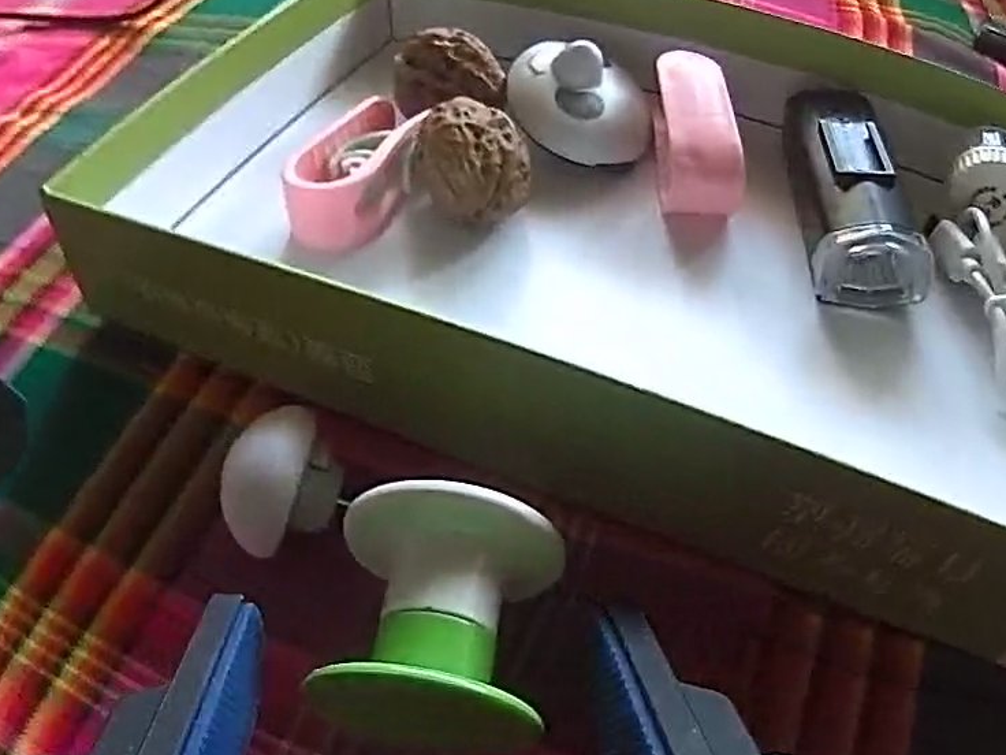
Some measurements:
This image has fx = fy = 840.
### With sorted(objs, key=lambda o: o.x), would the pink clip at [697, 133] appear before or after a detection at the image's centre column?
After

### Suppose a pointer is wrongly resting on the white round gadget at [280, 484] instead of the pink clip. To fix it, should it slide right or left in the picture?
Right

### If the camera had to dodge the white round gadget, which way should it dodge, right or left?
Right

